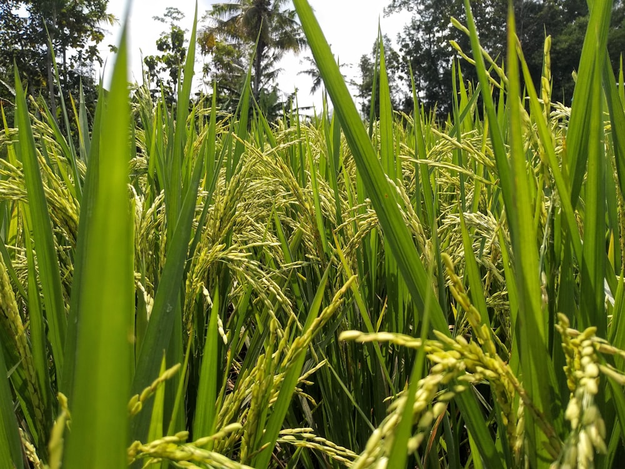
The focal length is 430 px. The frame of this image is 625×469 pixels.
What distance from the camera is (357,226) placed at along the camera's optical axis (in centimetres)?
110

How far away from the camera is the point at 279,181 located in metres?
1.07

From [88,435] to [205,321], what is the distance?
66cm

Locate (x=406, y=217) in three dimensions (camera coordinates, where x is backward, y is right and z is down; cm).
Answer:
(-69, 15, -3)

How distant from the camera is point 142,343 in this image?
479mm

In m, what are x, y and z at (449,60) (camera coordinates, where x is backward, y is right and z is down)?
(-30.19, 9.56, -12.19)

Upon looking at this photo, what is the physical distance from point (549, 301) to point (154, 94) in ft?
6.64

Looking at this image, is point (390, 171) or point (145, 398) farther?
point (390, 171)

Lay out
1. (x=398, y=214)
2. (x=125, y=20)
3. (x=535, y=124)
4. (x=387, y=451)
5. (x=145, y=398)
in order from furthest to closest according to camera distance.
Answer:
(x=535, y=124)
(x=398, y=214)
(x=145, y=398)
(x=387, y=451)
(x=125, y=20)

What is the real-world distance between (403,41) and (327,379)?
123ft

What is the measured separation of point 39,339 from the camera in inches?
23.3

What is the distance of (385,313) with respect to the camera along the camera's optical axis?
1020 mm

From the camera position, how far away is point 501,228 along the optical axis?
588 mm

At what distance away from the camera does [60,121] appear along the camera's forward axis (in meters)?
10.6

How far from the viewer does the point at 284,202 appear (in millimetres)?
982

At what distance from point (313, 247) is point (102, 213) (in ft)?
2.53

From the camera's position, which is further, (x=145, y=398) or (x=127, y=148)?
(x=145, y=398)

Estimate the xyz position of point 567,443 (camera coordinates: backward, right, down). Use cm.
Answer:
(-32, 19, 15)

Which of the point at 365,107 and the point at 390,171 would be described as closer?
the point at 390,171

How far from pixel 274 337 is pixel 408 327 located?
1.61 feet

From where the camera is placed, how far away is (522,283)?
354 mm

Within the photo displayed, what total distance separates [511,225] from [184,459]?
0.37 meters

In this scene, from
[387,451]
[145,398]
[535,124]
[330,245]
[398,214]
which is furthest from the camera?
[330,245]
